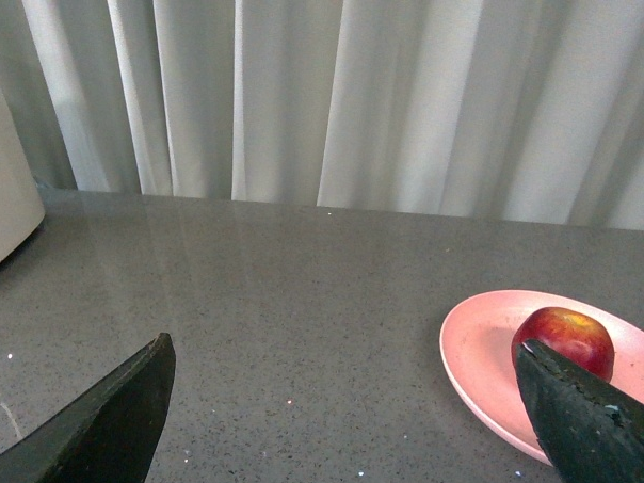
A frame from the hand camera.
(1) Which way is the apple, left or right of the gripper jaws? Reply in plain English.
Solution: My answer: right.
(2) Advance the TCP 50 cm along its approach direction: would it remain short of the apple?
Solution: no
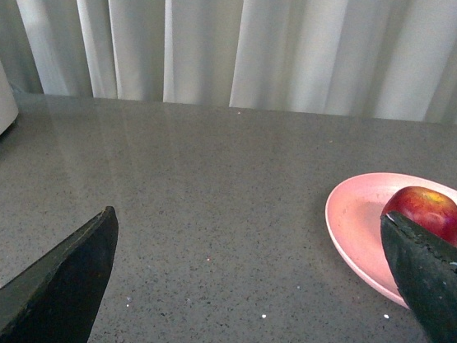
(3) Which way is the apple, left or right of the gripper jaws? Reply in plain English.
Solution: My answer: right.
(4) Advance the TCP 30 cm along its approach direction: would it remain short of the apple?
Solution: no
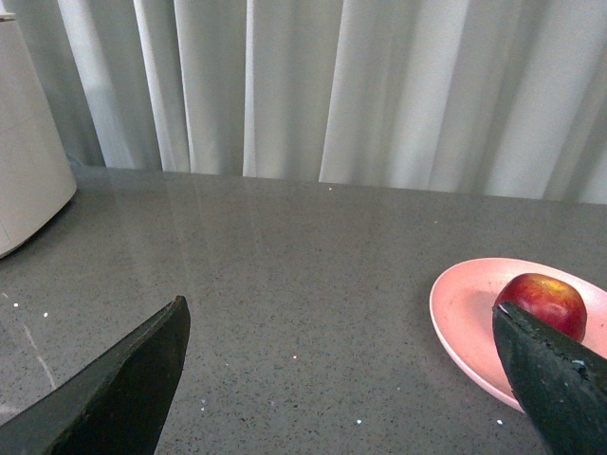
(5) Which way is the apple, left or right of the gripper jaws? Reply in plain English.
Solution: My answer: right.
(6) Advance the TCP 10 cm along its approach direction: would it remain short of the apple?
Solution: yes
